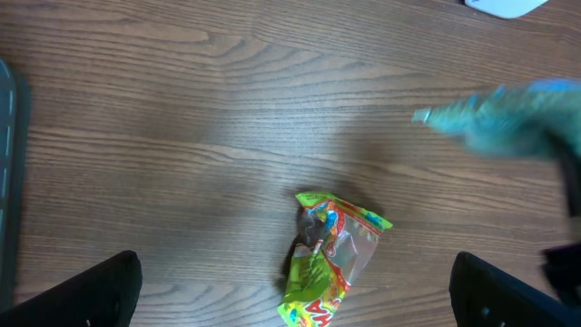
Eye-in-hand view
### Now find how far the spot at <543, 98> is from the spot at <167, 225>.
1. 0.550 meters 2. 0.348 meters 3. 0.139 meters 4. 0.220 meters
2. 0.348 meters

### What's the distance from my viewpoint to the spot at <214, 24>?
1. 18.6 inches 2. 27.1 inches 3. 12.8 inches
3. 12.8 inches

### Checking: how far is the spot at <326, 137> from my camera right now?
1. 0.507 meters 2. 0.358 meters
2. 0.358 meters

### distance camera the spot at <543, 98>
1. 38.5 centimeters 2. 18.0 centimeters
2. 18.0 centimeters

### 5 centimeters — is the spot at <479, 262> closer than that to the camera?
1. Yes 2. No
2. No

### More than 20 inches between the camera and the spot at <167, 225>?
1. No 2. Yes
1. No

